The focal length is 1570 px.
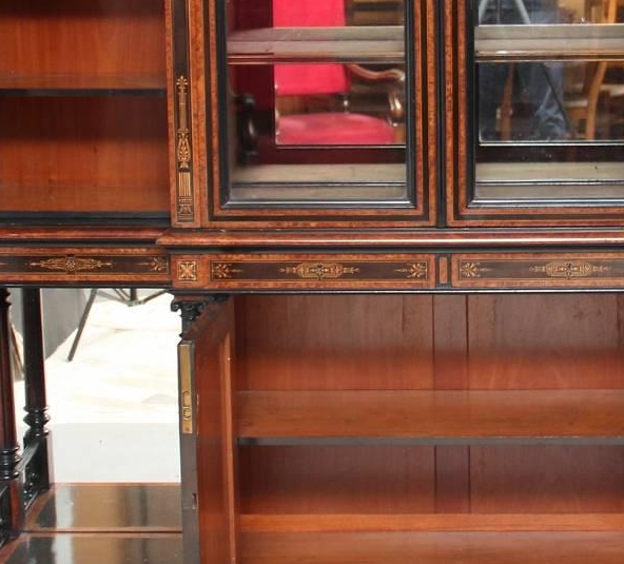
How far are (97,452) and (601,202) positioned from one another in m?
1.64

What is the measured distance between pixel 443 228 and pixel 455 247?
0.06m

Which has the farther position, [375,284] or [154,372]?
[154,372]

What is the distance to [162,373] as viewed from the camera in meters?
4.24

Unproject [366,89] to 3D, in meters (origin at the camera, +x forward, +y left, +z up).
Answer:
(3.61, -0.12, 0.45)

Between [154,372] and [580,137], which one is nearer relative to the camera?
[580,137]

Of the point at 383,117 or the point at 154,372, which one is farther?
the point at 154,372

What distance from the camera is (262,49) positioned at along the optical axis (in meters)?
3.60

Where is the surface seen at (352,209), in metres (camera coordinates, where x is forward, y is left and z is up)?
(3.56, -0.09, 0.17)

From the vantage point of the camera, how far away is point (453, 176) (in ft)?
11.6

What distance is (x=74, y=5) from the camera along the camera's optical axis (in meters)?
4.11

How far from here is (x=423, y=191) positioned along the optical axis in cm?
354

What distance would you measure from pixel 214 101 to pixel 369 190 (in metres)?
0.41

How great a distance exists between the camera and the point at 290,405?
3984 millimetres

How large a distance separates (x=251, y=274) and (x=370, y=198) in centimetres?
32

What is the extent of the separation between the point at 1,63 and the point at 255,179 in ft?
3.01

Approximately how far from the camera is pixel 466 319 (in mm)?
4010

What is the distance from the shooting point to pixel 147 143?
4.16m

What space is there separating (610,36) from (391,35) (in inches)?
19.7

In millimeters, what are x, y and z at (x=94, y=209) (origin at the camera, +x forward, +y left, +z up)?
(3986, 544, 184)

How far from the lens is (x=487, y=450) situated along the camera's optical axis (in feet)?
13.3
